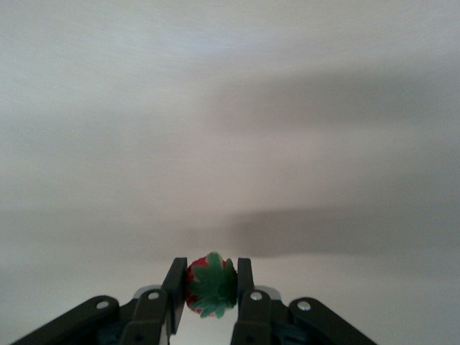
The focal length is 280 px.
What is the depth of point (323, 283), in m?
0.207
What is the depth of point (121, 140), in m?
0.191
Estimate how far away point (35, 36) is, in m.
0.175
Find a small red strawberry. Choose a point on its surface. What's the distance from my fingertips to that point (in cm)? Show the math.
Where the fingertips would meet: pixel (213, 274), depth ≈ 16.4 cm
Small red strawberry: pixel (211, 276), depth ≈ 13.8 cm
Ahead = object depth − fingertip depth = 13.8 − 16.4 = -2.6 cm
Right of the fingertips ≈ 0.1 cm
Down from the fingertips ≈ -0.9 cm
Straight-line distance = √(ahead² + right² + down²) = √((-2.6)² + 0.1² + (-0.9)²) = 2.8 cm
